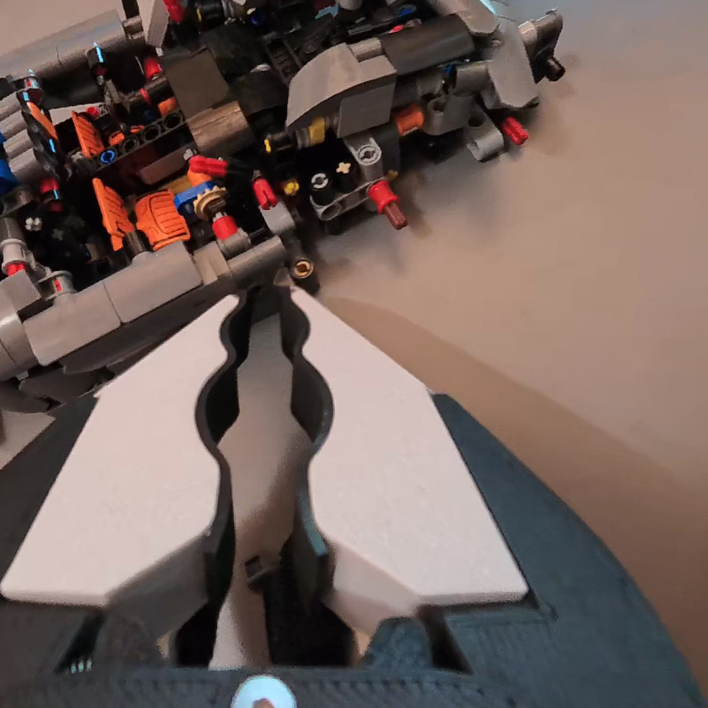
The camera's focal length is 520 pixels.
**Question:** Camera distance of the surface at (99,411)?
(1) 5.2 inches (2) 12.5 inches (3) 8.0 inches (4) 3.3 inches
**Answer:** 4

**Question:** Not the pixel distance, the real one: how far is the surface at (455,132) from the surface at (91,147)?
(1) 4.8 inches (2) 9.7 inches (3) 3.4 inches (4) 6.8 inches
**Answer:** 1

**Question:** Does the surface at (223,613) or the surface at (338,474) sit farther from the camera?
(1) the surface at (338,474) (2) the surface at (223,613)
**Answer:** 2

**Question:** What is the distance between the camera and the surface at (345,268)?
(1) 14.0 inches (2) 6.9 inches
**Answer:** 2

